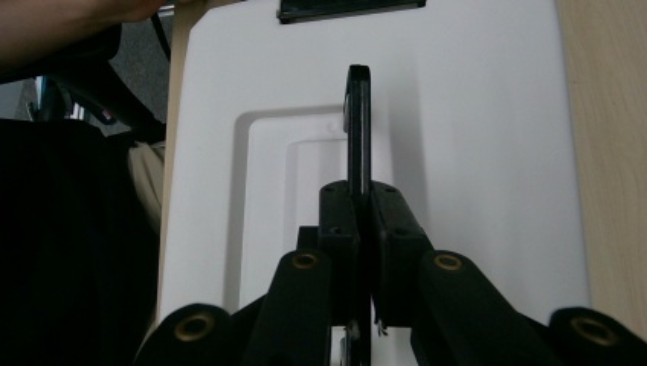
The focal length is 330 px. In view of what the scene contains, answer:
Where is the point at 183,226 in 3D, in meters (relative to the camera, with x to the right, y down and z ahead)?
(-0.061, 0.019, 0.146)

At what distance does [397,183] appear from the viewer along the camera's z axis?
0.13 metres

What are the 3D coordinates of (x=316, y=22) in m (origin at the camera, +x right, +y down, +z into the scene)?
(-0.003, -0.074, 0.151)

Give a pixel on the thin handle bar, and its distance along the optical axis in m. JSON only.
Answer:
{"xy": [359, 121], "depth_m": 0.095}

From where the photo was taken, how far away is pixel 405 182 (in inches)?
4.98

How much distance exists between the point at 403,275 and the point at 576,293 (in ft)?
0.21

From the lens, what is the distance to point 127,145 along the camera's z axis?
46.2cm

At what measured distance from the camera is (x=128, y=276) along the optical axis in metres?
0.38

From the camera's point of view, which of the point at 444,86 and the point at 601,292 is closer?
the point at 444,86

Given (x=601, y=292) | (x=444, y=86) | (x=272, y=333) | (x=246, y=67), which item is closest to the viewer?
(x=272, y=333)

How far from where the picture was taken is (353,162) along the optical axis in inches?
3.73

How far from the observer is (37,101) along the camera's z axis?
116.2cm

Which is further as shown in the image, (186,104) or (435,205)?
(186,104)

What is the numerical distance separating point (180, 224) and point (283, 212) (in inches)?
1.87

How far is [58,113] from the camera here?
3.802ft

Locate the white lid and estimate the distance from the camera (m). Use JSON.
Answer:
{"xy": [473, 153], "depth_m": 0.120}

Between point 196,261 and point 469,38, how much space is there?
142 mm

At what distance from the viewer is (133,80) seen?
3.845 ft

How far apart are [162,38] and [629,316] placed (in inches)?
23.43
